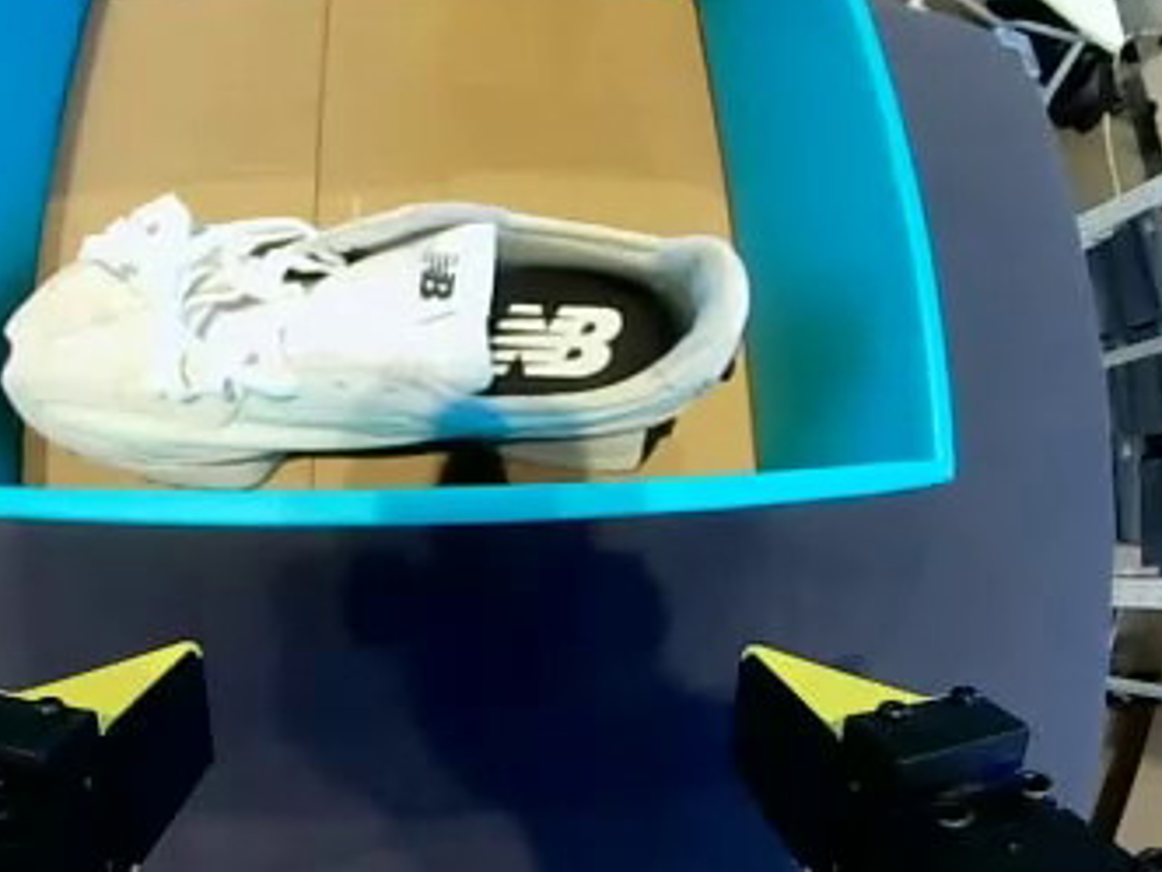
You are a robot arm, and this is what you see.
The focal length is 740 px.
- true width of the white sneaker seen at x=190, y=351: 7.6 cm
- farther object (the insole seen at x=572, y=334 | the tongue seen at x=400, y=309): the insole
